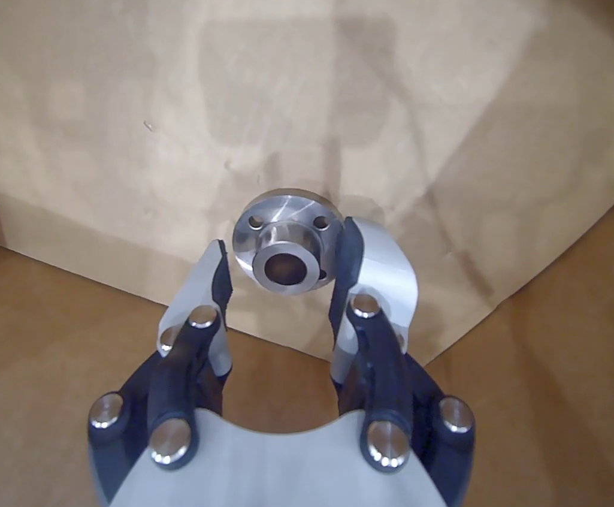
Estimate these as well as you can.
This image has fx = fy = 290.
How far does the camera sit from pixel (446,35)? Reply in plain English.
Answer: Looks like 92 mm.
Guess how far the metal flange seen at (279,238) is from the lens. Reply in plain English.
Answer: 119 mm or so.
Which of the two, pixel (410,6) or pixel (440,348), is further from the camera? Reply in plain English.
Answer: Pixel (440,348), it's more distant.
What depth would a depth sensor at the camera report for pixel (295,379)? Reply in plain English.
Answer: That's 181 mm.
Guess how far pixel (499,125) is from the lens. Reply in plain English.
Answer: Close to 108 mm.
